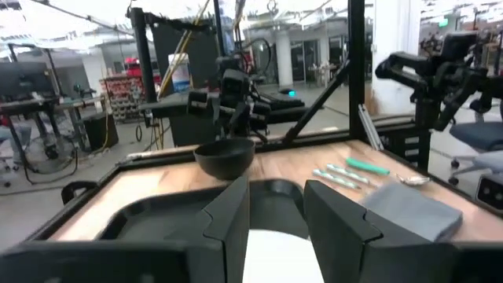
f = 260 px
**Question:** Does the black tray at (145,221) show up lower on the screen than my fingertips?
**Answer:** Yes.

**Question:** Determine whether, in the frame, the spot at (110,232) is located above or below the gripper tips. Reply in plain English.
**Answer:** In the frame, the spot at (110,232) is below the gripper tips.

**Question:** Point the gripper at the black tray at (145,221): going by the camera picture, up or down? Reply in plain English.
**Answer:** Looks like down.

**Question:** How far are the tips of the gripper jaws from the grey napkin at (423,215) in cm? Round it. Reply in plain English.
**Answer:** Approximately 36 centimeters.

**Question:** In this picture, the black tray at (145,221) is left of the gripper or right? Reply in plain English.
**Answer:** I'm going with left.

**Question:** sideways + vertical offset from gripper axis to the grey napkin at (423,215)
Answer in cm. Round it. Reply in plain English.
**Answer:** The gripper should go 24 centimeters right and 17 centimeters down.

